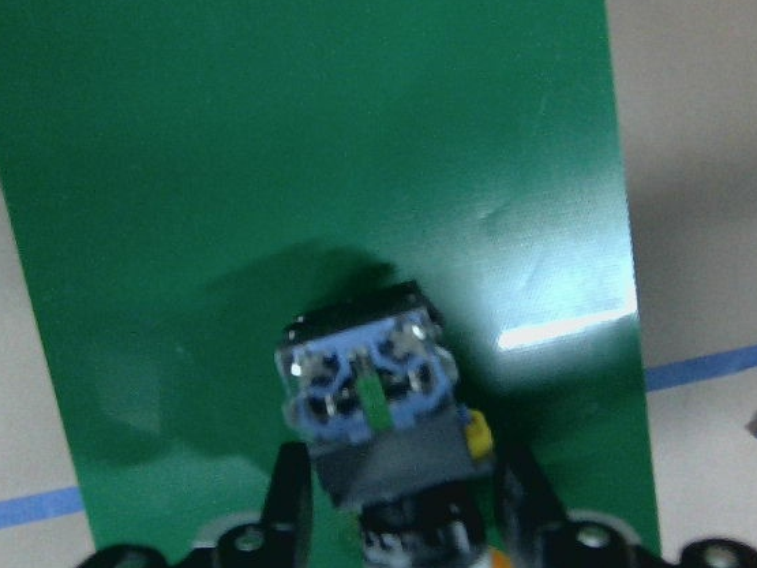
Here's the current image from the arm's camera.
distance from camera to the button at x=364, y=388? About 13.0 cm.
How big is the sideways gap from the hand to the button at x=364, y=388, and which way? 1.2 cm to the left.
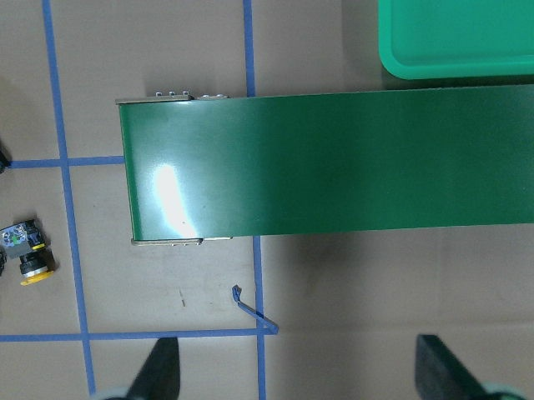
distance from camera to the yellow button at x=29, y=251? About 47.7 cm.
How big is the sideways gap from the hand to the yellow button at x=29, y=251, and which way? 31.0 cm to the left.
